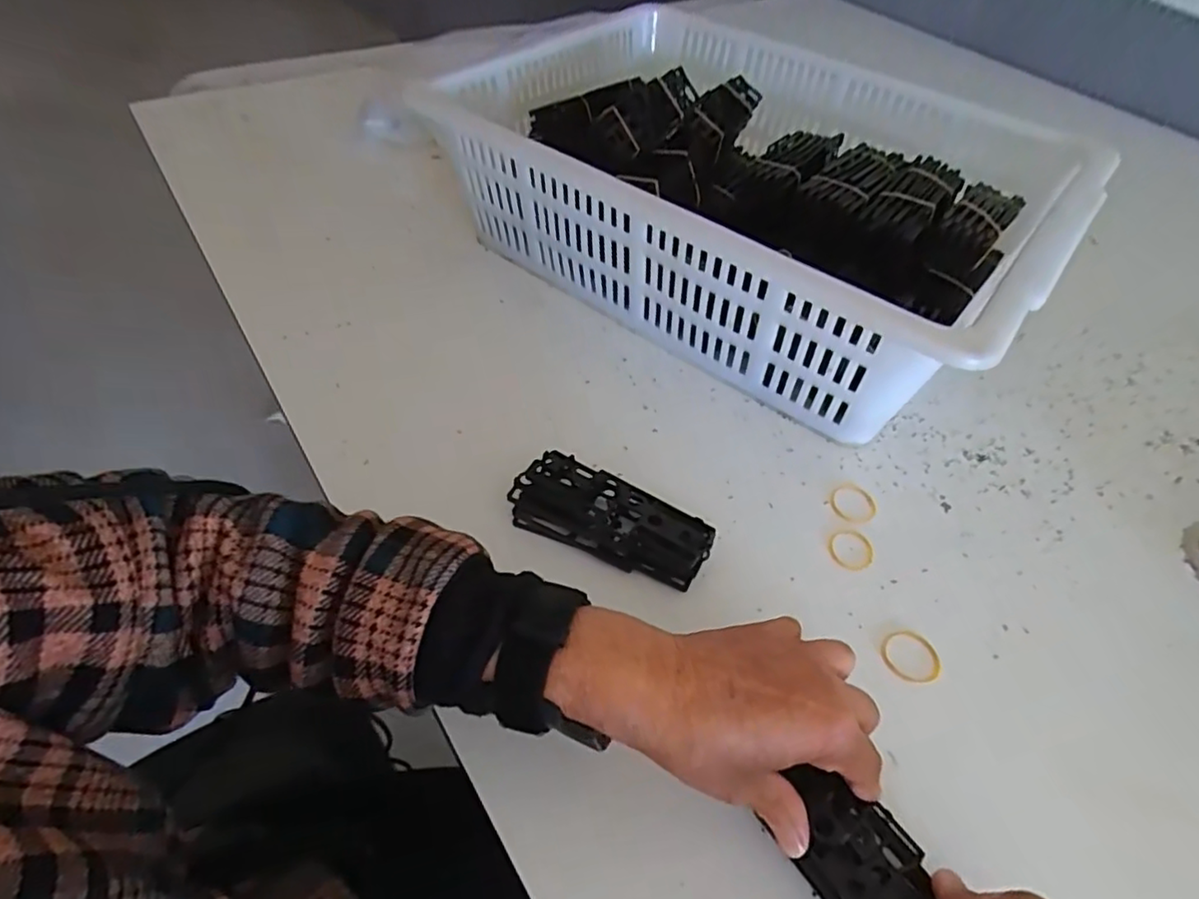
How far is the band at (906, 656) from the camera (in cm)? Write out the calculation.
Endpoints: (881, 656), (939, 656)
True span ≈ 3.4 cm
Span in pixels = 939 − 881 = 58 px
Focal length ≈ 640 px
Depth = focal length × true span ÷ span in pixels = 640 × 3.4 ÷ 58 = 37.5 cm
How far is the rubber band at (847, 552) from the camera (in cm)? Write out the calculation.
Endpoints: (827, 550), (873, 550)
True span ≈ 3.0 cm
Span in pixels = 873 − 827 = 46 px
Depth = focal length × true span ÷ span in pixels = 640 × 3.0 ÷ 46 = 41.7 cm
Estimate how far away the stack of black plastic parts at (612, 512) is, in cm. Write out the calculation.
Endpoints: (514, 479), (707, 558)
True span ≈ 13.4 cm
Span in pixels = √((707 − 514)² + (558 − 479)²) = 209 px
Depth = focal length × true span ÷ span in pixels = 640 × 13.4 ÷ 209 = 41.0 cm
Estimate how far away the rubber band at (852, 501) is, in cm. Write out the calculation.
Endpoints: (828, 503), (876, 503)
True span ≈ 3.3 cm
Span in pixels = 876 − 828 = 48 px
Depth = focal length × true span ÷ span in pixels = 640 × 3.3 ÷ 48 = 44.0 cm
